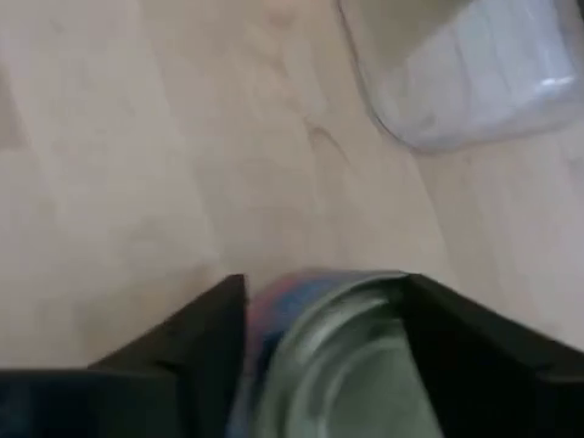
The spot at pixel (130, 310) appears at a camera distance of 88 millimeters.
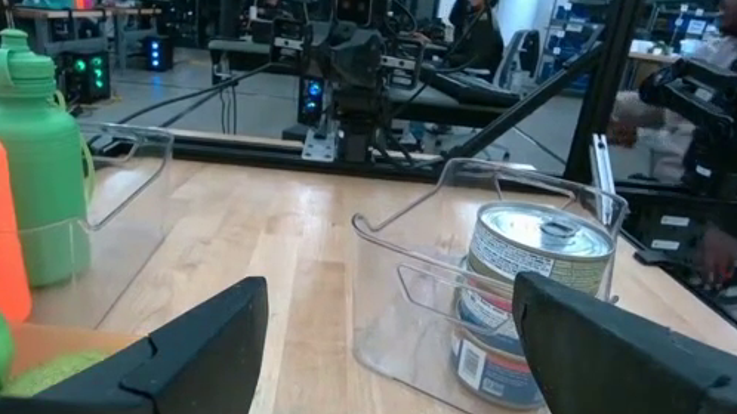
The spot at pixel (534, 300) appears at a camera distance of 96 millimeters.
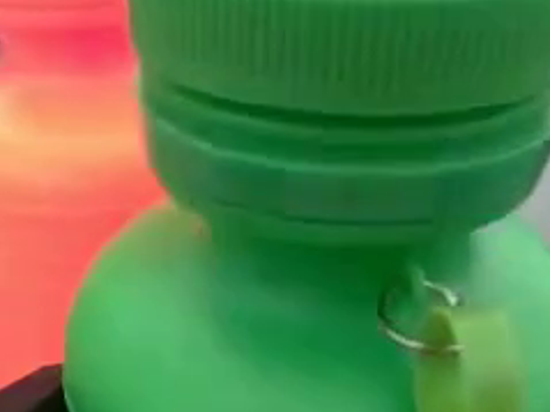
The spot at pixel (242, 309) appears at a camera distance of 76 millimeters.
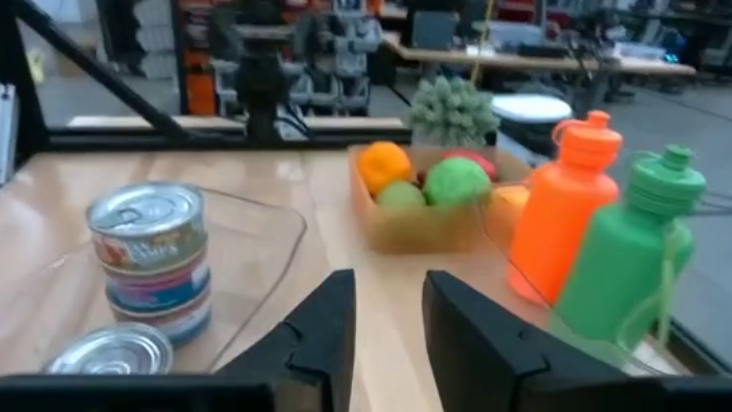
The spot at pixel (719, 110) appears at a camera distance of 4559 millimeters.
